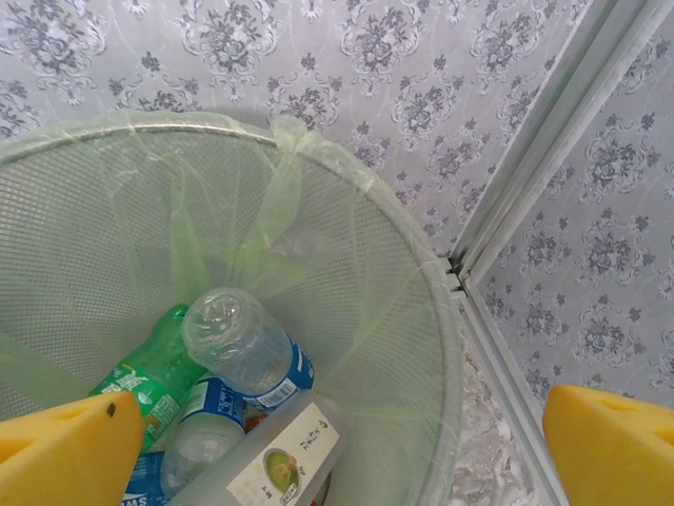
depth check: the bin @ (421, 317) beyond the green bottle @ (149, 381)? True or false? false
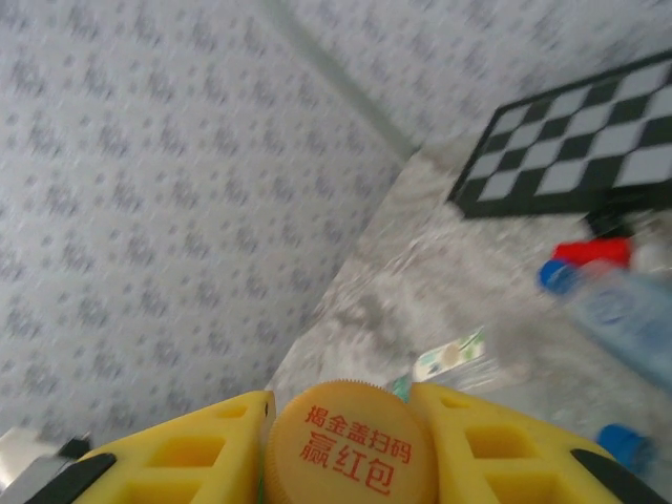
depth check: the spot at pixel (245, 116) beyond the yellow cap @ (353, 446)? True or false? true
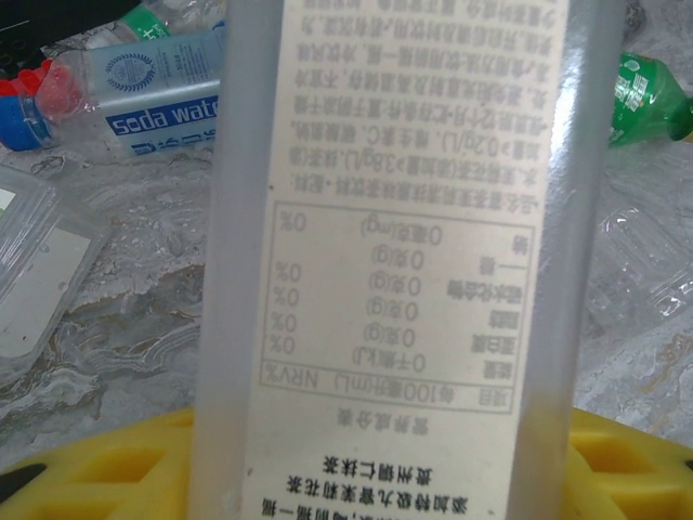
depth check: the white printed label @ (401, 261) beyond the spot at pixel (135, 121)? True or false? false
